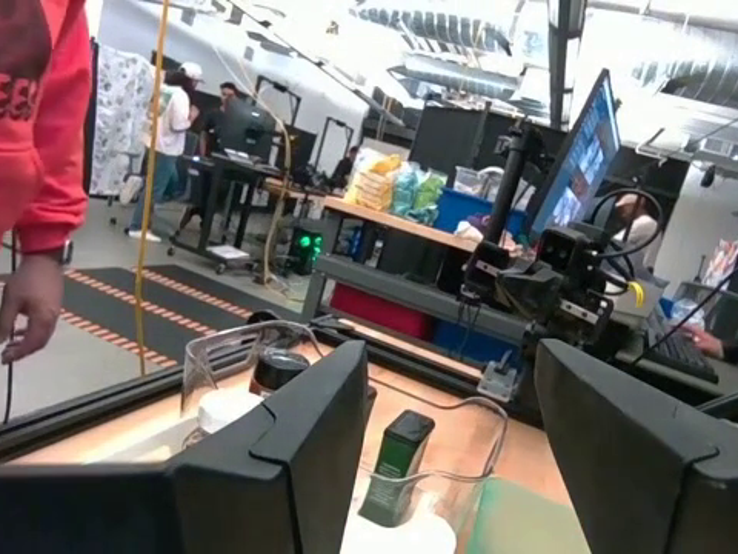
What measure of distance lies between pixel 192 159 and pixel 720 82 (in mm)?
4470

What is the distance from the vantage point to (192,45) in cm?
548.1

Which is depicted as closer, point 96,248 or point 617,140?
point 617,140

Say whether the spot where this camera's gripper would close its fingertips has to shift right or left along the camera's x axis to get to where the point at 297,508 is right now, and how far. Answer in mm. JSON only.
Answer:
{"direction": "left", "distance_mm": 26}

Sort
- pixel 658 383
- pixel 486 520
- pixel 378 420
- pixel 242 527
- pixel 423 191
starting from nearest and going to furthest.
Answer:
pixel 242 527 → pixel 486 520 → pixel 378 420 → pixel 658 383 → pixel 423 191

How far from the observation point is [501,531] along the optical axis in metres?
0.379

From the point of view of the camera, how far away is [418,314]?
2.560m

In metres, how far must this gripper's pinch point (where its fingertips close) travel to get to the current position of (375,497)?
0.339

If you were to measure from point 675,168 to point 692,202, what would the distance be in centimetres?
40.7

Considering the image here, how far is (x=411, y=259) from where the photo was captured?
9.252 ft

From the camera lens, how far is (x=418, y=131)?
3.171m

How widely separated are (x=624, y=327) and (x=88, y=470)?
1.280 m

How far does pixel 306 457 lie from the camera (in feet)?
0.220

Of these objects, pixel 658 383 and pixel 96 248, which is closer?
pixel 658 383

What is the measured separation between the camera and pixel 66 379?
7.084ft

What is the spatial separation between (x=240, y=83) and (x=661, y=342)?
5.285 meters

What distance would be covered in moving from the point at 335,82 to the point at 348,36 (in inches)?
20.56

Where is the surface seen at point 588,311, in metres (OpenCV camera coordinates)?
(0.245, 0.039, 0.540)

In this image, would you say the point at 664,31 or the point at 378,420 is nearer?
the point at 378,420

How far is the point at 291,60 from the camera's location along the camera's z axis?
18.139 ft

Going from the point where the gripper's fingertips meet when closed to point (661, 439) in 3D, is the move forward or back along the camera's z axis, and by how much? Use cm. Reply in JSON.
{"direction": "back", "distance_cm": 4.8}

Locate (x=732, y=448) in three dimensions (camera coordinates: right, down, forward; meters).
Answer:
(0.044, 0.021, 0.057)

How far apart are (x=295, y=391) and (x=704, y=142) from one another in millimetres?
6164

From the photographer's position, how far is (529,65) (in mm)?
4972

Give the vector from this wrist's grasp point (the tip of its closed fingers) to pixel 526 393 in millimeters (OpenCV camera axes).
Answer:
(223, 157, 634)

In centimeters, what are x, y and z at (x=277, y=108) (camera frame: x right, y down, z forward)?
(-98.2, -182.5, 548.6)

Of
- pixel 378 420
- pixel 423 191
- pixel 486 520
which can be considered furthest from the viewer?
pixel 423 191
